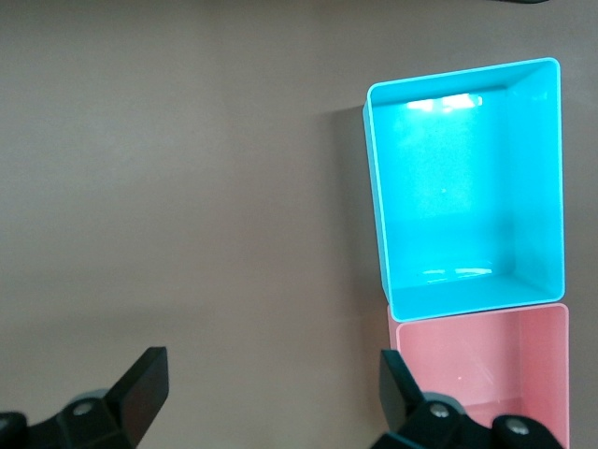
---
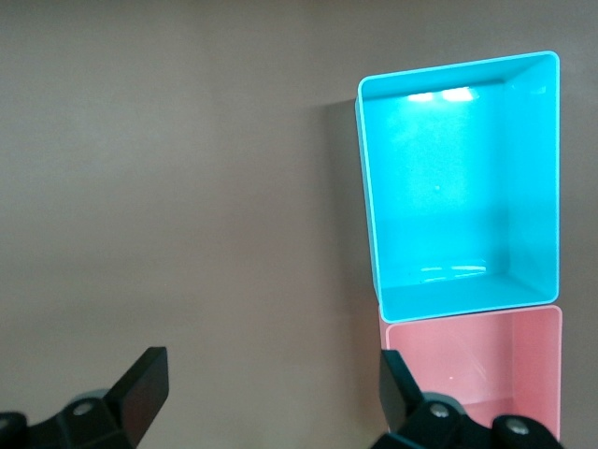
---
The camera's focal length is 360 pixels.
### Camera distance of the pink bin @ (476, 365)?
0.585 metres

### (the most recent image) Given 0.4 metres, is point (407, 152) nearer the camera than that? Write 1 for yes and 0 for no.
0

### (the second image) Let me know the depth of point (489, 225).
0.553 metres

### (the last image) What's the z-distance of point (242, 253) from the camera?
0.564 metres

